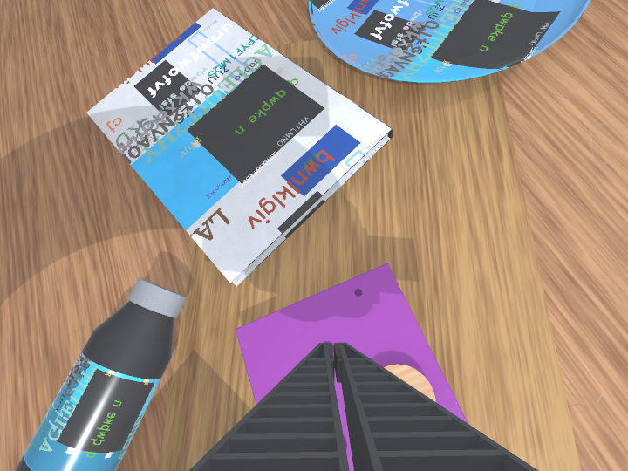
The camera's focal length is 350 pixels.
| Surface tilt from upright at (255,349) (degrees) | 90 |
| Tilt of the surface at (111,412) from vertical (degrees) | 39 |
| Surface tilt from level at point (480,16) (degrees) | 0 |
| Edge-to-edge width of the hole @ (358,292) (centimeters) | 0.4 |
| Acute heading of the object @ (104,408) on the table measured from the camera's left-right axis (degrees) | 68 |
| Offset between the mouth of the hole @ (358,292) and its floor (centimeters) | 0.6 |
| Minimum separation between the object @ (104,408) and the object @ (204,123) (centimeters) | 2.5 |
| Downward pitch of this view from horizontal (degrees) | 66 |
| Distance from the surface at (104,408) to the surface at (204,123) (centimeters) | 19.8 |
